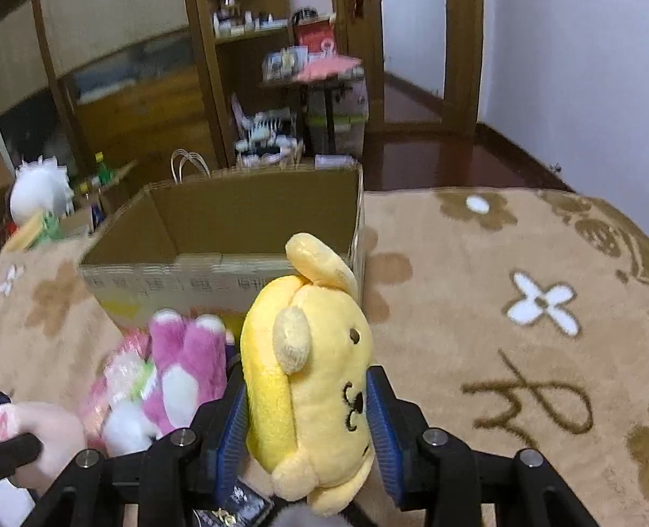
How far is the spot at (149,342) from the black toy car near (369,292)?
not in the image
Let me know the depth of the spot at (237,392).
9.4 centimeters
Which has the larger distance to the camera, the spot at (500,100) or the flowered carpet near (552,353)?
the spot at (500,100)
